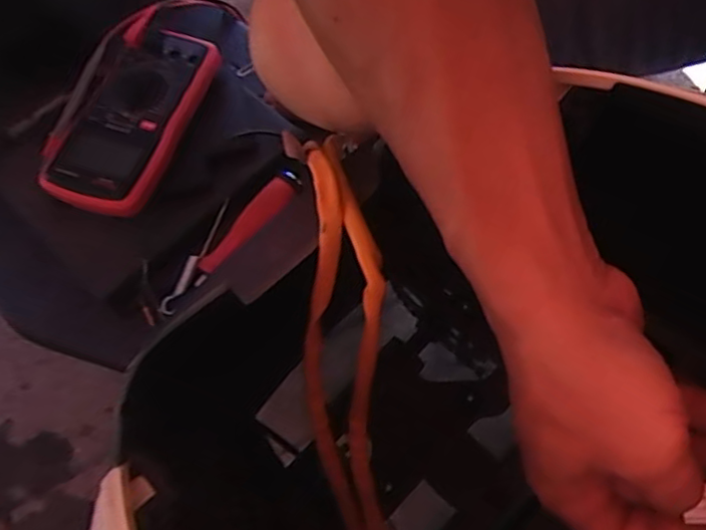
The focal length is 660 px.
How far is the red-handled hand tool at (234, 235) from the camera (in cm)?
56.7
